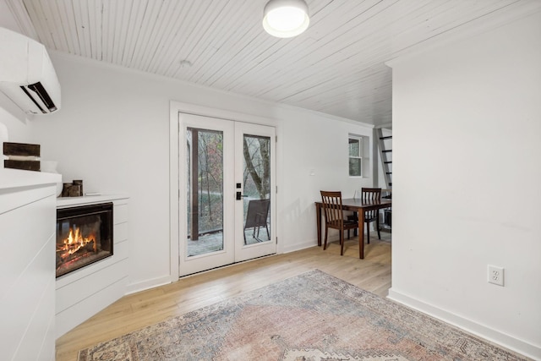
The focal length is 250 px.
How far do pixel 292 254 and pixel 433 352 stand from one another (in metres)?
2.30

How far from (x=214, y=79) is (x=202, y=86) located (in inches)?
10.3

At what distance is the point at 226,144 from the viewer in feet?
10.8

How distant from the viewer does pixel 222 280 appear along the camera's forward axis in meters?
2.90

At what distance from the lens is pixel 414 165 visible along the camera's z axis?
2.30 m

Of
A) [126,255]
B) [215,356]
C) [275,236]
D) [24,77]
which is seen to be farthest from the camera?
[275,236]

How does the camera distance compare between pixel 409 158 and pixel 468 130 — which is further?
pixel 409 158

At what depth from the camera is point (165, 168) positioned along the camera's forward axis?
2844mm

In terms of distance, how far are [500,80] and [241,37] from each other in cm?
197

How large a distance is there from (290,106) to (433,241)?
107 inches

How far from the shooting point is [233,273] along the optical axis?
310 centimetres

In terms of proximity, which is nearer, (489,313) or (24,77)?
(24,77)

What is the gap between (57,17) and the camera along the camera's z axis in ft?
5.80

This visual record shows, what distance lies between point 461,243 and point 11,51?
3.25m

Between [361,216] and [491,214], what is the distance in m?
1.87

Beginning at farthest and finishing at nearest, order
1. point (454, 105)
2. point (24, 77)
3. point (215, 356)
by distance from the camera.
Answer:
point (454, 105) > point (215, 356) > point (24, 77)

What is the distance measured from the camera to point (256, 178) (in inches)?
143

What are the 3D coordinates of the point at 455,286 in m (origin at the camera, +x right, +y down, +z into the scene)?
(1.53, 0.87, 2.05)

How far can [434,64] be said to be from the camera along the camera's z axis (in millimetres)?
2156

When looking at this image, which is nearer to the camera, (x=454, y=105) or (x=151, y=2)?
(x=151, y=2)

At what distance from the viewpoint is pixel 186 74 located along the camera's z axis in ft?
9.07

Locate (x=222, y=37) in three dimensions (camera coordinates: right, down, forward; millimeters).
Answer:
(-388, -1159, 2010)

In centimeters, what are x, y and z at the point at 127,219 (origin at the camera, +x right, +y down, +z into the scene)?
(-147, 40, 254)
